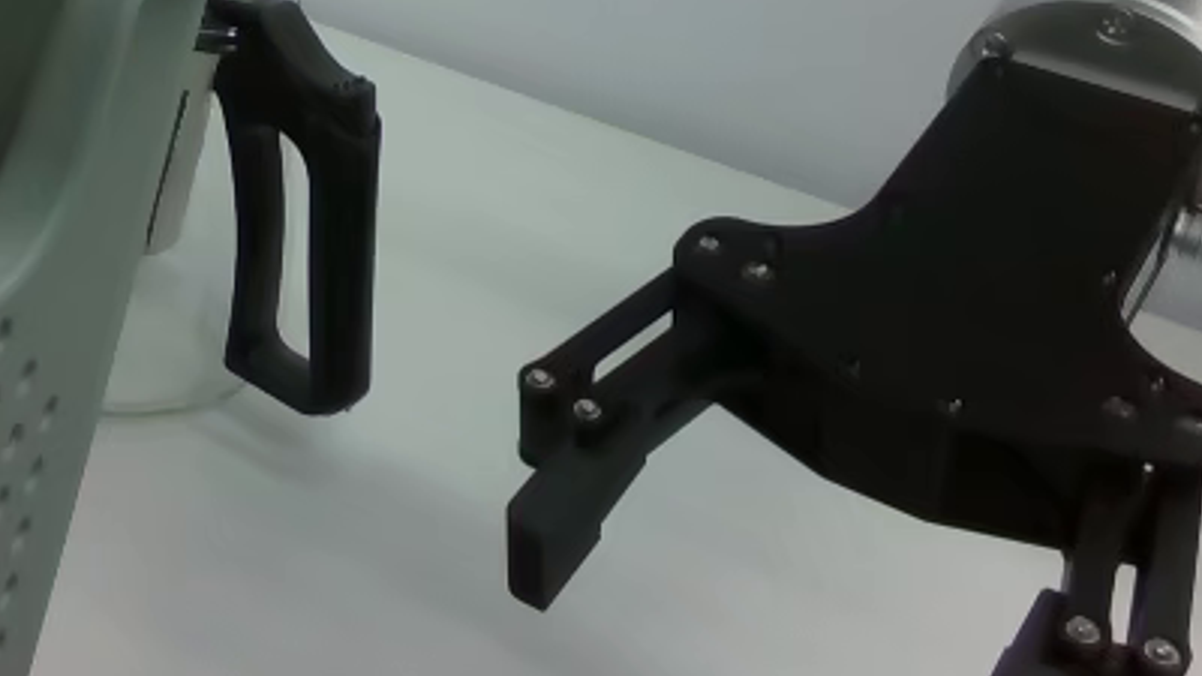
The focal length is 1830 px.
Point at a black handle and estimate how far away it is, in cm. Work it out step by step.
Position in the image: (280, 85)
Edge pixels: (297, 4), (297, 410)
Size in pixels = 410 − 4 = 406 px
Physical size ≈ 10.8 cm
Depth = focal length × physical size ÷ size in pixels = 1830 × 10.8 ÷ 406 = 48.7 cm
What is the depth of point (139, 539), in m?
0.448
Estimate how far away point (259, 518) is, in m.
0.468
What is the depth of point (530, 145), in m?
0.795
